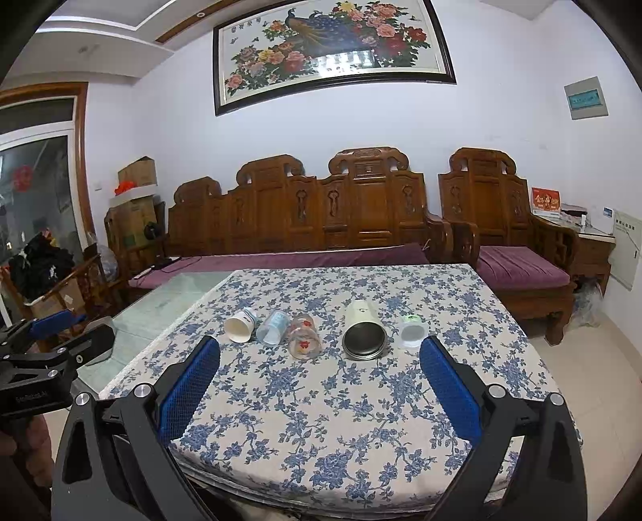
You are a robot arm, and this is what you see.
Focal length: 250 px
> From point column 170, row 168, how far is point column 303, row 192 in metres? Roughly is fine. Leave out the unit.
1.4
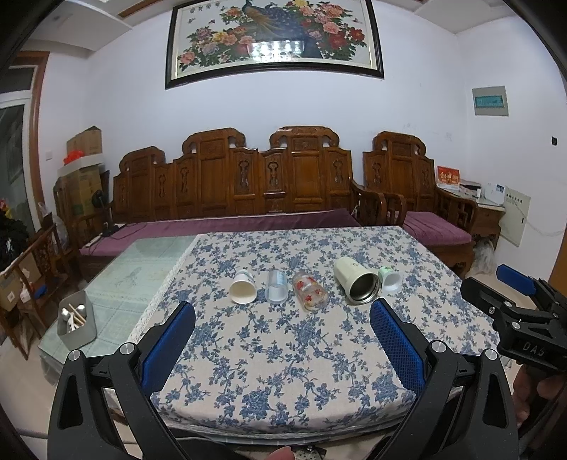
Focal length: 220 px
> From point column 262, row 424, how far is point column 189, row 133 in metres? Roughly is fine. Leave out the unit.
1.8
